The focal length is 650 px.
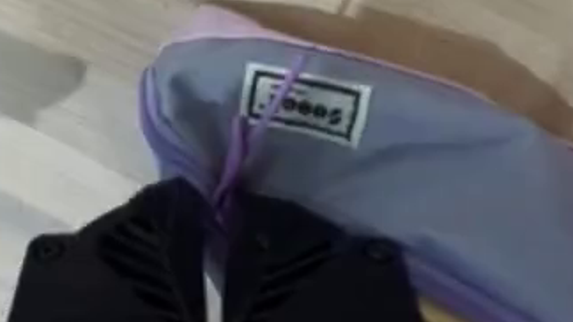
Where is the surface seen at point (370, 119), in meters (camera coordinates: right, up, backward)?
(0.027, 0.013, -0.214)

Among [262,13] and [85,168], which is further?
[85,168]

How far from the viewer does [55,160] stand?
0.300m

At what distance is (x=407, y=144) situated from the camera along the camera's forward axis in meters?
0.216

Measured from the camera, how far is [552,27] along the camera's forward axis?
227mm

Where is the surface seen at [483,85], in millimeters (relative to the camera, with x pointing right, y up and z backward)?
(70, 27, -241)

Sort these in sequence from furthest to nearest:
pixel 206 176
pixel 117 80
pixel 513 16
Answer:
1. pixel 117 80
2. pixel 513 16
3. pixel 206 176

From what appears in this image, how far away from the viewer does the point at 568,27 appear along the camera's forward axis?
22.6cm

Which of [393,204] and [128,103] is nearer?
[393,204]

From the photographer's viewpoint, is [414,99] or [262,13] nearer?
[414,99]

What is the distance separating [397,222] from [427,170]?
0.065ft

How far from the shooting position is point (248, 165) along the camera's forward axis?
0.206 metres

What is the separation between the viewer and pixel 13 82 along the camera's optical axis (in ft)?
0.931

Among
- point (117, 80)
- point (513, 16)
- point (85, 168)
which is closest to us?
point (513, 16)

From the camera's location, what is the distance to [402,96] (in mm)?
216

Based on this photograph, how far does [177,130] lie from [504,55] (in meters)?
0.117

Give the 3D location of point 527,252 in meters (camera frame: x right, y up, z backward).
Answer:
(0.073, -0.028, -0.209)

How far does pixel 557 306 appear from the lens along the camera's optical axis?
204mm

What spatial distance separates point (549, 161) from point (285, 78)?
0.296 ft

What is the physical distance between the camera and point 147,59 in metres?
0.264

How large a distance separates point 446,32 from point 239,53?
0.248 feet

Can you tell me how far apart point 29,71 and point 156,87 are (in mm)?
101

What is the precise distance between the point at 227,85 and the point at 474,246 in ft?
0.308
